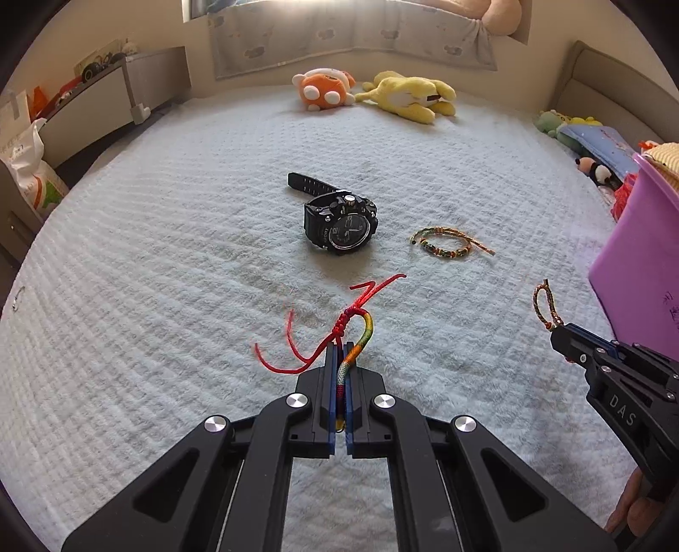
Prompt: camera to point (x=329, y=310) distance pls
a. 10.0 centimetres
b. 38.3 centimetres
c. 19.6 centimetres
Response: c

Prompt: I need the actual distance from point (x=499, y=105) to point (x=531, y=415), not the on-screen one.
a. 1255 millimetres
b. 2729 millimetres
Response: a

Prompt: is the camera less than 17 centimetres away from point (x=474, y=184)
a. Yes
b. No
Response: b

